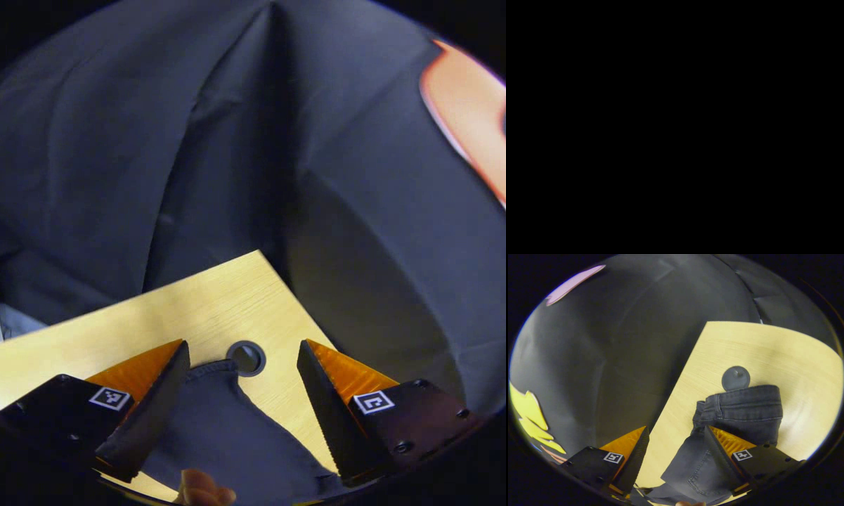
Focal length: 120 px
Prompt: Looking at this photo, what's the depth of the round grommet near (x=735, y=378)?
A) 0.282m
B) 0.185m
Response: B

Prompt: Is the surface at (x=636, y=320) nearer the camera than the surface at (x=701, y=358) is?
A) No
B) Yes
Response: B

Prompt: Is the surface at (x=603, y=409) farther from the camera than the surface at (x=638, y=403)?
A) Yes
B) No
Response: B

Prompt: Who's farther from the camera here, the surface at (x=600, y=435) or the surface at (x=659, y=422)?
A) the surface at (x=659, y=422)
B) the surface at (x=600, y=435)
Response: A

